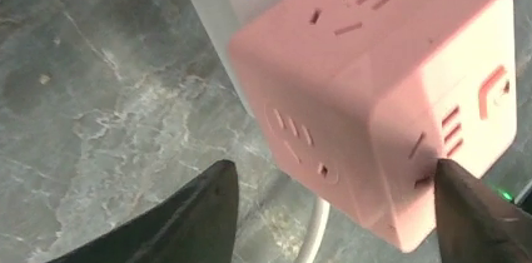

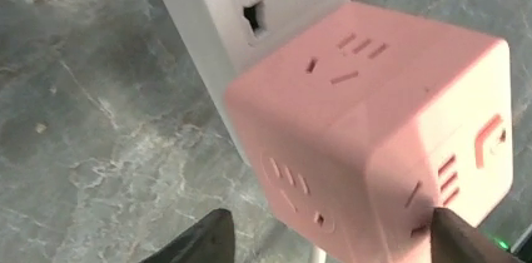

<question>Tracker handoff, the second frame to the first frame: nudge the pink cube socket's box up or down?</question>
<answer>Up.</answer>
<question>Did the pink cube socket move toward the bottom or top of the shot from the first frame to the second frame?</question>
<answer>Bottom.</answer>
